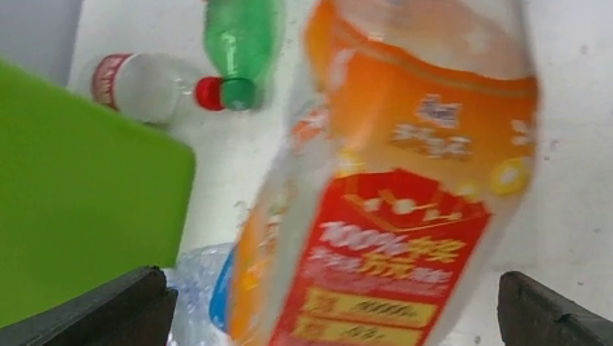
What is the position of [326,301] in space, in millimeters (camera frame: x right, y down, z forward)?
(6, 38, 163)

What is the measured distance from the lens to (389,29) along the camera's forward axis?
141 mm

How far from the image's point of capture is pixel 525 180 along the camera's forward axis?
14.7 centimetres

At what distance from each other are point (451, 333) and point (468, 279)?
0.732ft

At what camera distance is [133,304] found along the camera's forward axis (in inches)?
4.97

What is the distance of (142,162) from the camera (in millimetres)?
523

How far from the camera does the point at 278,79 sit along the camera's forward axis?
1.750 feet

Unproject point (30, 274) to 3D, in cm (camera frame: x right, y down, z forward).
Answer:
(-21.2, 7.9, 44.3)

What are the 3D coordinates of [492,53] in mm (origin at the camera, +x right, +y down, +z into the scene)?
(48, -30, 142)

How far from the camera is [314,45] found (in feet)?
0.53

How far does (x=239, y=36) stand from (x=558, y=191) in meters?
0.31

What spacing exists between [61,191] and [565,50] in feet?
1.29

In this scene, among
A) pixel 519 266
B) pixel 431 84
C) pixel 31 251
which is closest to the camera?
pixel 431 84

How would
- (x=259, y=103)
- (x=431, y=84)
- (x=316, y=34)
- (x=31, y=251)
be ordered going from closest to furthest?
(x=431, y=84) → (x=316, y=34) → (x=31, y=251) → (x=259, y=103)

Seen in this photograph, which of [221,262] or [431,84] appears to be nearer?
[431,84]

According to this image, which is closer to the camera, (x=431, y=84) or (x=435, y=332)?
(x=431, y=84)

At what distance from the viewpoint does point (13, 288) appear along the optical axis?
433 millimetres

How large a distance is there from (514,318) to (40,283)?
0.41 meters

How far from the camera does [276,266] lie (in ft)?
0.61

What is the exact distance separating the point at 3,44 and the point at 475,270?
0.73 meters

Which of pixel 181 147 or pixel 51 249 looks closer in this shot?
pixel 51 249

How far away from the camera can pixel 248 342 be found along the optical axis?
0.19 m

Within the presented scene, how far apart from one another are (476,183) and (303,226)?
0.05 meters
